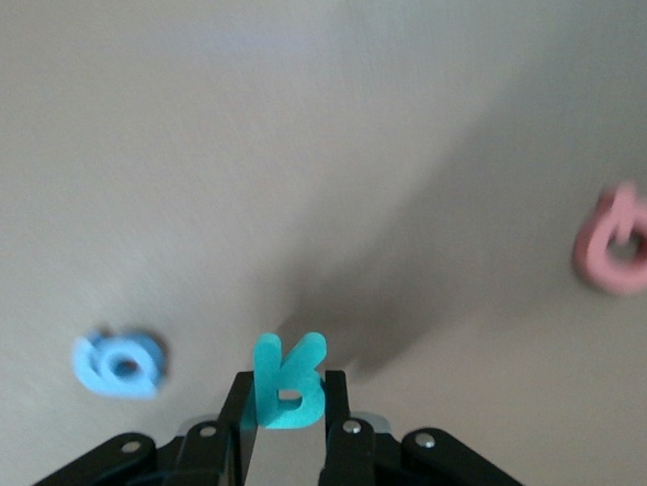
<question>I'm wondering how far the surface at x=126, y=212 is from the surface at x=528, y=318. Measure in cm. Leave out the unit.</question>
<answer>16.7</answer>
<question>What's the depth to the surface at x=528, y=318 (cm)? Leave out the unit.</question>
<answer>17.4</answer>
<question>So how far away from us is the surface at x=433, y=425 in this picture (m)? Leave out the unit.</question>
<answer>0.182</answer>
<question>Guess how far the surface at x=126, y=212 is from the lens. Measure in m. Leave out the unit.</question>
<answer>0.165</answer>
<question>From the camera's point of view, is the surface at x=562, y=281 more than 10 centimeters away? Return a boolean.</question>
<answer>True</answer>
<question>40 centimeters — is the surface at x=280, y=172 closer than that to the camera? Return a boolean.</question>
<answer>True</answer>
